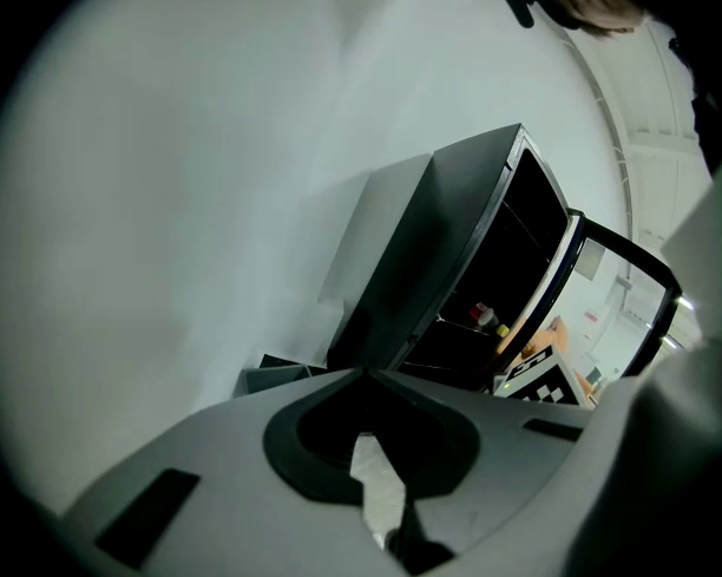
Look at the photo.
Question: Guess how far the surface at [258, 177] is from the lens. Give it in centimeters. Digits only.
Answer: 17.6

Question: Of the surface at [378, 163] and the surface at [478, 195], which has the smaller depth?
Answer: surface at [478, 195]

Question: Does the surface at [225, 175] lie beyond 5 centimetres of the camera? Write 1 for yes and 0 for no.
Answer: 1

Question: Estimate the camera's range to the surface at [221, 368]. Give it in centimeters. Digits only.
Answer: 25.1

